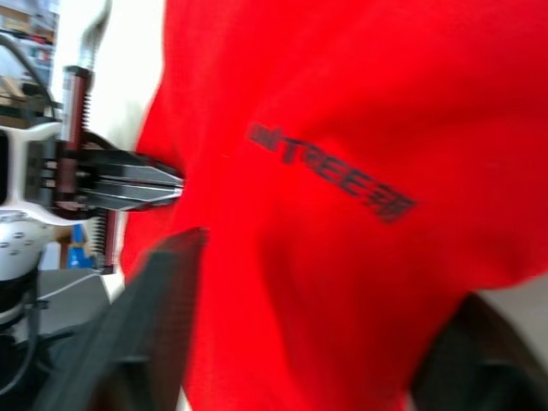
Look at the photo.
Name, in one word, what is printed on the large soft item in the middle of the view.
lettering
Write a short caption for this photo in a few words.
Robot grippers handling red fabric
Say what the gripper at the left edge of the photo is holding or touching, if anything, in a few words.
edge of the red fabric
Which of the printed lettering at column 329, row 172 and point column 199, row 62 is the camera farther from? Use a full sentence.
Of the printed lettering at column 329, row 172 and point column 199, row 62, the one farther from the camera is point column 199, row 62.
